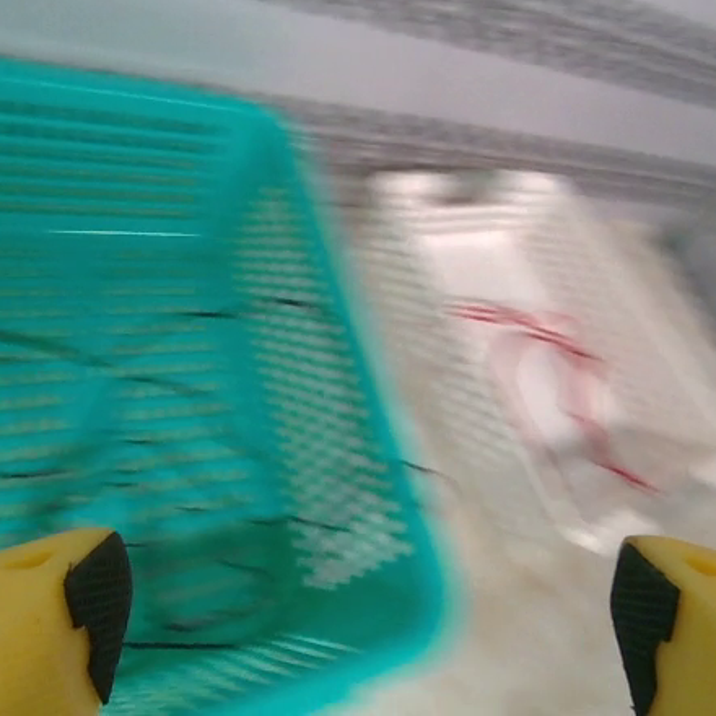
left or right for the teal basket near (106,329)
left
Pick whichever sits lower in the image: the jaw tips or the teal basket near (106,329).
the jaw tips
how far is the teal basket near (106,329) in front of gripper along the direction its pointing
292 mm
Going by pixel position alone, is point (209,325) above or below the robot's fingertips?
above
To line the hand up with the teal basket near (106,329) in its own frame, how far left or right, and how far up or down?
left: 166 mm / down: 104 mm
